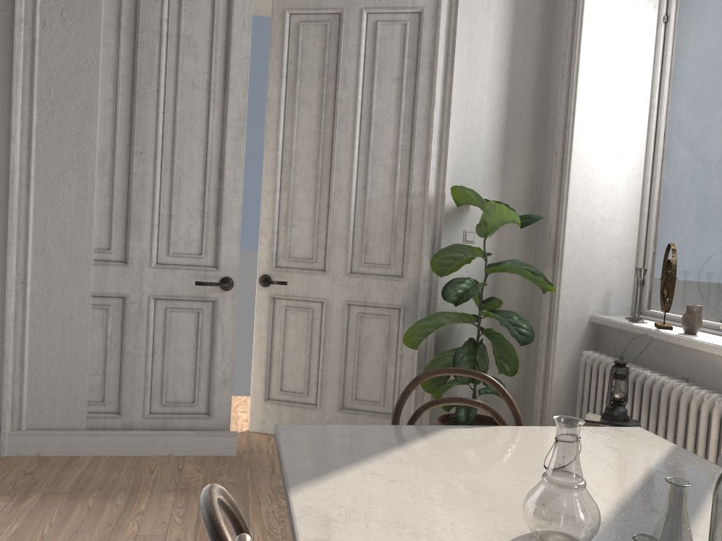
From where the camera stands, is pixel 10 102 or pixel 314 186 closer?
pixel 10 102

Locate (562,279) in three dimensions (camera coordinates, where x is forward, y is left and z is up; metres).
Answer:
(3.64, -1.14, -0.05)

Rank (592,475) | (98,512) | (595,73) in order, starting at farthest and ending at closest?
(595,73) → (98,512) → (592,475)

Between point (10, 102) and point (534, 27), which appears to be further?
point (534, 27)

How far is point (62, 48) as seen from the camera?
134 inches

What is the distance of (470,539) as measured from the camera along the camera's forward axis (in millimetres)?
1124

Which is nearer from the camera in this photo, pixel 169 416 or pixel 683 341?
pixel 683 341

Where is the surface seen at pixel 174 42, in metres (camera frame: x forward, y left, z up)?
(3.55, 1.03, 1.26)

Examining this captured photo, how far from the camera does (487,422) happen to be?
12.2 ft

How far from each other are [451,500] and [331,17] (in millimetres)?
3354

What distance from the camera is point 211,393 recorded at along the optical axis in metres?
3.69

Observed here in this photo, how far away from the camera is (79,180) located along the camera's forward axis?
3.47 metres

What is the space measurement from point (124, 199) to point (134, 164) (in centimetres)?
20

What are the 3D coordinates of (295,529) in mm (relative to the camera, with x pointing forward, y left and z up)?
(1120, 115, -453)

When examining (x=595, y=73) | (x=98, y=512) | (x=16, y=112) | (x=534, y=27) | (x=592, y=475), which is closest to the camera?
(x=592, y=475)

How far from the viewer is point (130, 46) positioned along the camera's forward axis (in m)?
3.51

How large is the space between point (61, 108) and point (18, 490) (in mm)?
1947

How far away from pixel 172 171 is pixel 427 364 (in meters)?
1.81

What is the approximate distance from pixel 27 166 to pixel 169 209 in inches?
29.5

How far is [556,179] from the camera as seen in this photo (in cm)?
369

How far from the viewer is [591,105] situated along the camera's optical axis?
11.8 ft

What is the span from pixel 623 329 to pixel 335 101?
213 centimetres

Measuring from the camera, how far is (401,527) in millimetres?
1152
